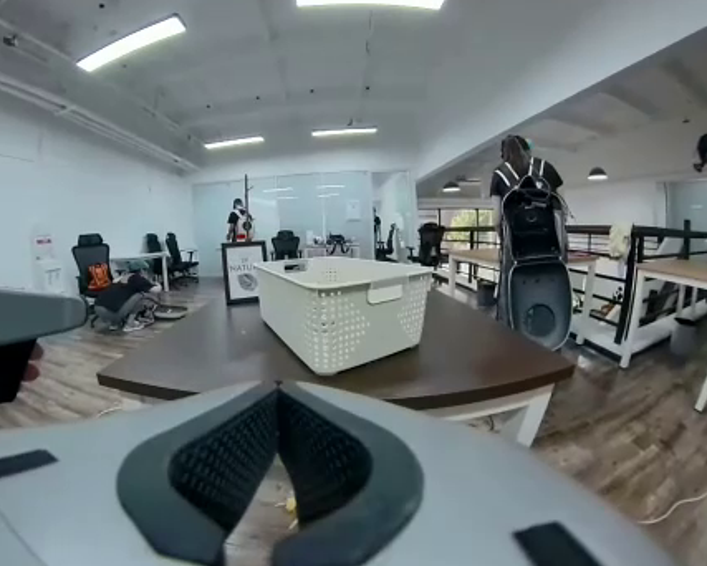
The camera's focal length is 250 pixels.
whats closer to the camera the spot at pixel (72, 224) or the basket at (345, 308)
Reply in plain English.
Comparing the spot at pixel (72, 224) and the basket at (345, 308), the smaller distance from the camera belongs to the basket at (345, 308).

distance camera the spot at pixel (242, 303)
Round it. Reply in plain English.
The spot at pixel (242, 303) lies at roughly 0.8 m from the camera.

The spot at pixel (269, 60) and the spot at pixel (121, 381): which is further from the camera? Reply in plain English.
Checking the spot at pixel (269, 60) against the spot at pixel (121, 381), the farther from the camera turns out to be the spot at pixel (269, 60).

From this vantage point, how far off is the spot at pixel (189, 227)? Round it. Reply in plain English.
In camera coordinates, the spot at pixel (189, 227) has a depth of 5.0 m.

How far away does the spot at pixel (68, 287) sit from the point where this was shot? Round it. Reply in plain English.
The spot at pixel (68, 287) has a depth from the camera of 2.0 m.

